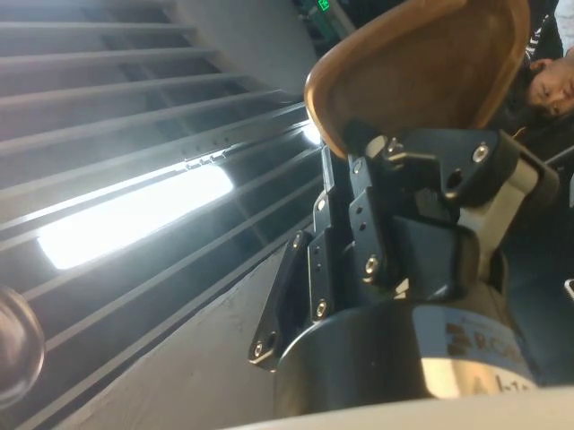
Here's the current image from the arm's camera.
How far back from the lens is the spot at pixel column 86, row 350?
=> about 2.00m
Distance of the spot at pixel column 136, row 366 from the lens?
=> about 2.07m
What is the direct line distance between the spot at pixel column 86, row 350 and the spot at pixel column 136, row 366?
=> about 0.20m
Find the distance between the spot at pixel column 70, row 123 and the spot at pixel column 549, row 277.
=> about 2.22m
